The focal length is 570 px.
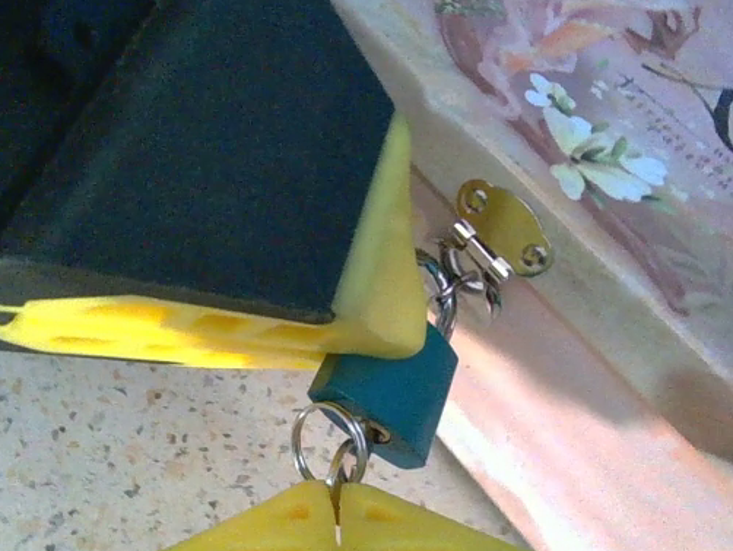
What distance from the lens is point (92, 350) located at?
3.19 inches

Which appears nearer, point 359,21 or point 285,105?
point 285,105

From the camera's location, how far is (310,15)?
0.075 m

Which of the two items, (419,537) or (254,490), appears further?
(254,490)

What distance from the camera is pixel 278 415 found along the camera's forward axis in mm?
159

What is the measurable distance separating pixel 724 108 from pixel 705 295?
2.95 inches

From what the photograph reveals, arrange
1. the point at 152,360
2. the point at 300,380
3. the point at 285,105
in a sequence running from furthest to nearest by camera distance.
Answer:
the point at 300,380
the point at 152,360
the point at 285,105

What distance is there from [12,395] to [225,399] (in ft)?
0.178

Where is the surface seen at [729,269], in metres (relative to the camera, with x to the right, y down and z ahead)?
(0.072, -0.001, 0.117)

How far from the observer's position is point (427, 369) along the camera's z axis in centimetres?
9.9

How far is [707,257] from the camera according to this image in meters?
0.116

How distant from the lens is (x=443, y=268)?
12.7 centimetres

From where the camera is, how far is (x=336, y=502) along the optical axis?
0.083m

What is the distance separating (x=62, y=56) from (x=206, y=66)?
14 mm

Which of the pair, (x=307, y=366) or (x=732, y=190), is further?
(x=732, y=190)

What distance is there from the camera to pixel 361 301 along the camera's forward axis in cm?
7.1

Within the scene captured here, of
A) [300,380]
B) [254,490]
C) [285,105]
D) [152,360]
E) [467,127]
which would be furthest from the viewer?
[300,380]

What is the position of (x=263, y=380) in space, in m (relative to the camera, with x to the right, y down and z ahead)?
(-0.030, 0.031, 0.163)

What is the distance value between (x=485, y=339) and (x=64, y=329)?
91 millimetres

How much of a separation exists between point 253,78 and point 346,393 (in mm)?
49

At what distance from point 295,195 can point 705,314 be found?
0.266 feet

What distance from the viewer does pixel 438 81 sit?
12.2 centimetres

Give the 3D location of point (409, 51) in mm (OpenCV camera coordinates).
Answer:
(9, -47, 124)
